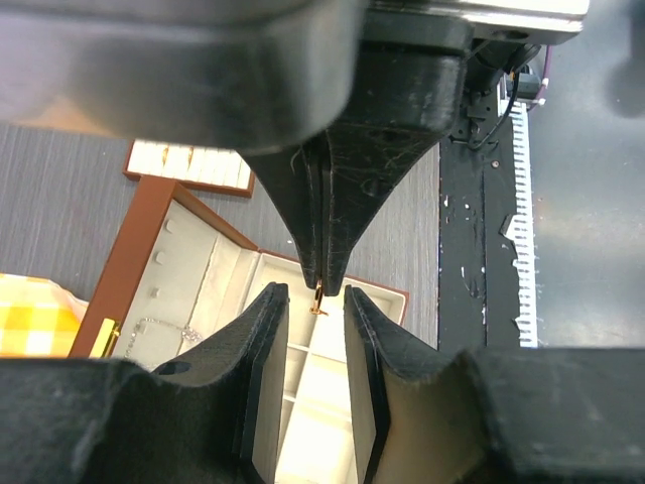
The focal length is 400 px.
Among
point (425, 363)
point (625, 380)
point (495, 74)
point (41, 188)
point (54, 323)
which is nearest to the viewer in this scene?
point (625, 380)

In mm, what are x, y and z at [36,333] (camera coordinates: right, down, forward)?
(-322, 100, 439)

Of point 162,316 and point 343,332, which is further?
point 343,332

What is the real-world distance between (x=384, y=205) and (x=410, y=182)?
0.050 meters

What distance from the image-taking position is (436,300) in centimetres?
49.5

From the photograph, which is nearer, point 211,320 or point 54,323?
point 211,320

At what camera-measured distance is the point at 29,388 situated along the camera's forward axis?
32mm

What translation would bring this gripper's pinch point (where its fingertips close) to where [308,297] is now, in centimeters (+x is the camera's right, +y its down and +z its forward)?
(-1.4, 4.6, 32.5)

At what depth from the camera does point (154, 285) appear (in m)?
0.295

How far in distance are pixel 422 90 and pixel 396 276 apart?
1.454 ft

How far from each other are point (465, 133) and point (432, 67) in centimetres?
52.5

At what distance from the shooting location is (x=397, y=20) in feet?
0.203

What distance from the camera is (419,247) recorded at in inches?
19.97

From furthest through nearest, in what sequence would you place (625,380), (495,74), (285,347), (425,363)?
(495,74)
(285,347)
(425,363)
(625,380)

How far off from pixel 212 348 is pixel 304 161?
0.049 metres

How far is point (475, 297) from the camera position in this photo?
0.497 m

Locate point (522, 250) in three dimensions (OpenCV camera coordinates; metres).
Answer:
(0.261, 0.009, 0.517)

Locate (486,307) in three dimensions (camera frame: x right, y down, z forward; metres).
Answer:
(0.205, 0.079, 0.495)

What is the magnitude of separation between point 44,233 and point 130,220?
0.289 metres

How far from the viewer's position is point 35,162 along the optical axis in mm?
486

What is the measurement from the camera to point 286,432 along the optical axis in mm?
442

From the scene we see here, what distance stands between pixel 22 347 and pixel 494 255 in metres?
0.570

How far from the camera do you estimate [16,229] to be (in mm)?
467

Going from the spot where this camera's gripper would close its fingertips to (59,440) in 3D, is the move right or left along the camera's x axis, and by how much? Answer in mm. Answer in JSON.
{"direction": "left", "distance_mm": 17}

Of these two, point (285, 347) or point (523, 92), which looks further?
point (523, 92)

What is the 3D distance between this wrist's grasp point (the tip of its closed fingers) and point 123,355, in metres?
0.195

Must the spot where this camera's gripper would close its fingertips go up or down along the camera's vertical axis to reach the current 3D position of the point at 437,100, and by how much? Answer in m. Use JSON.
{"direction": "up", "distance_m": 0.042}
